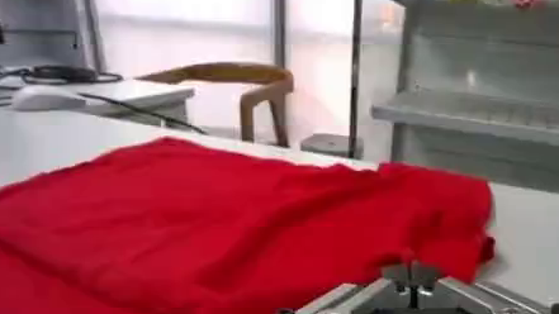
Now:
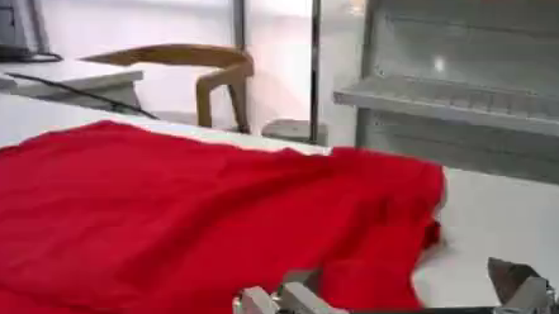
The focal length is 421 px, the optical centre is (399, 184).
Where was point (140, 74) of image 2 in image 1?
[191, 91]
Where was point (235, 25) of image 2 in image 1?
[275, 44]
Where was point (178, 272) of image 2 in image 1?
[247, 282]
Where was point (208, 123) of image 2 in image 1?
[250, 138]
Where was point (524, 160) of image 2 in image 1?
out of view
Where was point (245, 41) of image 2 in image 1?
[285, 58]
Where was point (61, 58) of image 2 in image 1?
[121, 78]
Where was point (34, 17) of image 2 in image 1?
[94, 40]
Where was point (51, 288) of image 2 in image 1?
[138, 293]
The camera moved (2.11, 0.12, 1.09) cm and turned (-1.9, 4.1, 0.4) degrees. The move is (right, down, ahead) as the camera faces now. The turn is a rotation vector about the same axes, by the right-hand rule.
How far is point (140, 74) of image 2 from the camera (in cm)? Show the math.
Match in image 1: (191, 91)
Lens distortion: small
Corrected for the turn = (191, 91) rotated by (1.9, -4.1, -0.4) degrees = (149, 74)
Disparity in x = 149 − 140 = 9 px, too small to triangulate
Depth ≈ 103.3 cm
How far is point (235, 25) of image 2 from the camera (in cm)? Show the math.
Match in image 1: (275, 44)
Lens distortion: small
Corrected for the turn = (275, 44) rotated by (1.9, -4.1, -0.4) degrees = (239, 26)
Disparity in x = 239 − 235 = 4 px, too small to triangulate
Depth ≈ 194.3 cm
